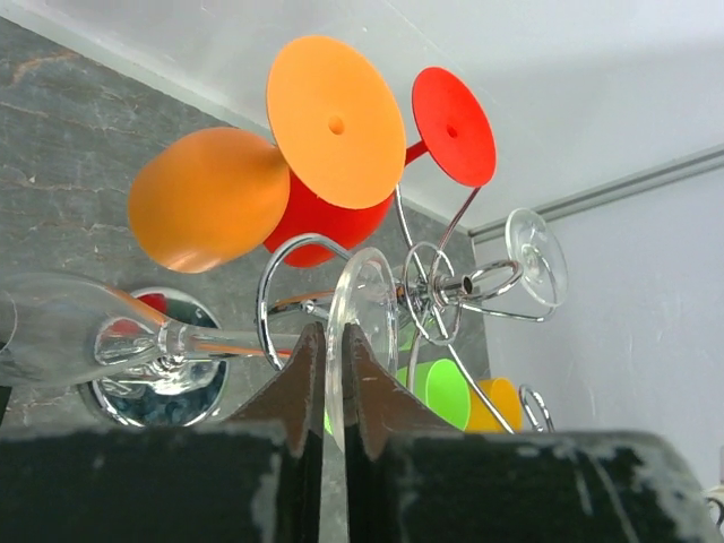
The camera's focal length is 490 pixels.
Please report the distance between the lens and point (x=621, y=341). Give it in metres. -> about 0.847 m
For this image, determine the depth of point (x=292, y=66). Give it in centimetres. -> about 19.5 cm
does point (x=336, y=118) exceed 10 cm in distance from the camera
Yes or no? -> yes
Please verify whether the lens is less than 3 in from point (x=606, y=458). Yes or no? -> yes
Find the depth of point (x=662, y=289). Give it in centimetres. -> about 82.3 cm
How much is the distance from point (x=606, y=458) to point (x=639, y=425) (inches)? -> about 36.1 in
